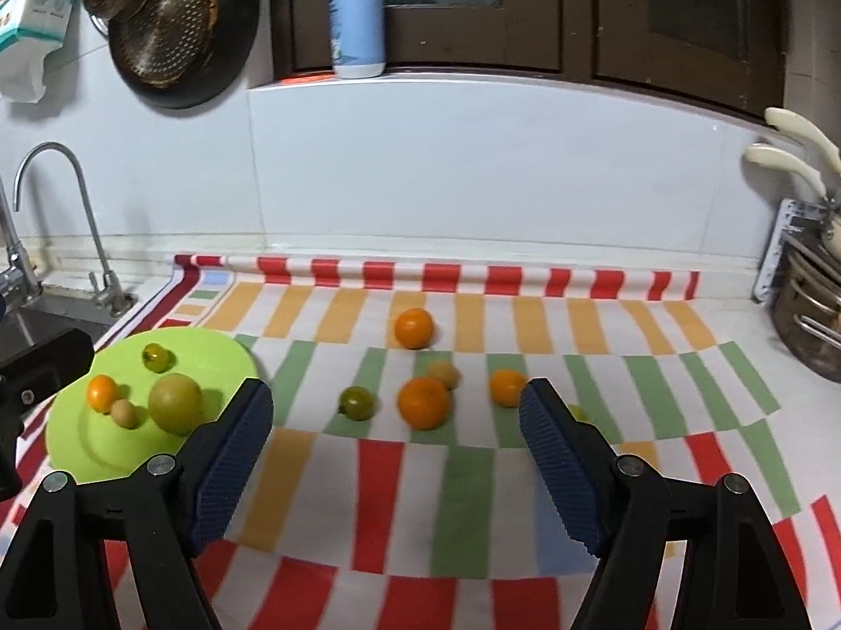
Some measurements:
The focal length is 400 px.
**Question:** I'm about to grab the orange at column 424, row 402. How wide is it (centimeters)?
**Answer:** Close to 4.2 cm.

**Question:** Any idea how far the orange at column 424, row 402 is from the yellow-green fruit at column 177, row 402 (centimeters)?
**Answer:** Just about 19.1 cm.

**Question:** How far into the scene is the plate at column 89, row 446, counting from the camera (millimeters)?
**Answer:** The camera is 251 mm from the plate at column 89, row 446.

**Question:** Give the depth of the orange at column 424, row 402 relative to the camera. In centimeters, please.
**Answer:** It's roughly 29.2 cm from the lens.

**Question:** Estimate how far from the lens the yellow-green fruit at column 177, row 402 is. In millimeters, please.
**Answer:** Roughly 268 mm from the viewpoint.

